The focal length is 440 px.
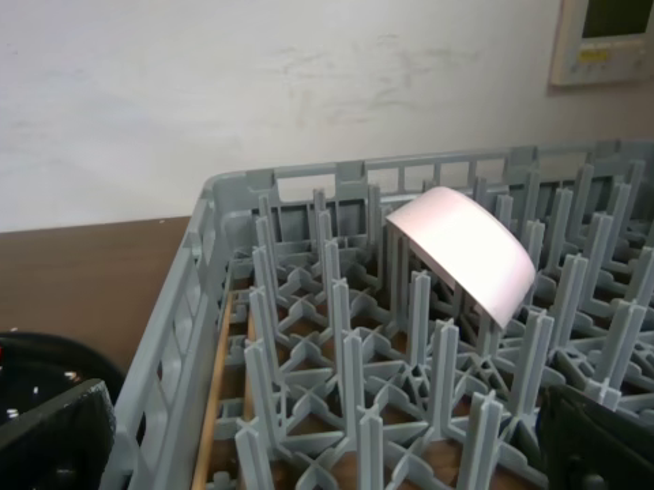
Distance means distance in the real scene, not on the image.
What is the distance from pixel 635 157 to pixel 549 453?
0.502 meters

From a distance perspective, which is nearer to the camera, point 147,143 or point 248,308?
point 248,308

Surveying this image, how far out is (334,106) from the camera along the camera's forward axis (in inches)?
23.07

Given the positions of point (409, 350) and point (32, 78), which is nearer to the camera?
point (409, 350)

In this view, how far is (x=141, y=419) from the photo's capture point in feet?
0.663

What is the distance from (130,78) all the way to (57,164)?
15.8 centimetres

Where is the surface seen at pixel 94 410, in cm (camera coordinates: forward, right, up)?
(8.7, -4.7, -3.3)

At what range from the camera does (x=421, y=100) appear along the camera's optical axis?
0.593 meters

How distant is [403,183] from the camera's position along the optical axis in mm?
498

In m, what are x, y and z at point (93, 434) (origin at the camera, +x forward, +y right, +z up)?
(0.087, -0.047, -0.038)

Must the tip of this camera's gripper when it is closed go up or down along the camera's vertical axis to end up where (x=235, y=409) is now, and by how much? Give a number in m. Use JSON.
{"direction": "down", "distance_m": 0.081}

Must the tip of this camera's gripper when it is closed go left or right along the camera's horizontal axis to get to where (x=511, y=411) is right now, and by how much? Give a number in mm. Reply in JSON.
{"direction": "right", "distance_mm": 123}

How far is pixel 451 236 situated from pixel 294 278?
0.183 meters

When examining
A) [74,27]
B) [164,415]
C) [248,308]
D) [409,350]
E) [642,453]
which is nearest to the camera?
[642,453]

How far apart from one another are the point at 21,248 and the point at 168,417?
47.3 centimetres

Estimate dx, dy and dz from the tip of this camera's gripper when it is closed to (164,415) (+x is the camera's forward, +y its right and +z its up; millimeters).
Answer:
(135, -84, -55)

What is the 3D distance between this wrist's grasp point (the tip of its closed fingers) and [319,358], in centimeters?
25.3

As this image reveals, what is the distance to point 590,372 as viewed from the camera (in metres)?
0.316

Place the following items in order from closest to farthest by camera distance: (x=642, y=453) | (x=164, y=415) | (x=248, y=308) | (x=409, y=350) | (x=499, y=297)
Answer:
(x=642, y=453)
(x=164, y=415)
(x=499, y=297)
(x=409, y=350)
(x=248, y=308)

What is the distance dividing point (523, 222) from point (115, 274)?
1.514 ft

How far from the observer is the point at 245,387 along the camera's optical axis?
326 millimetres

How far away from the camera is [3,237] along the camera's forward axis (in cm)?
60.7

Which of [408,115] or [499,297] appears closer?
[499,297]

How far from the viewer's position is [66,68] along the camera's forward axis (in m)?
0.533

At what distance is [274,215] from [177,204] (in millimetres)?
204

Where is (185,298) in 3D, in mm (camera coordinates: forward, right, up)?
(297, -95, -36)

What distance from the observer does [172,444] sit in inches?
9.10
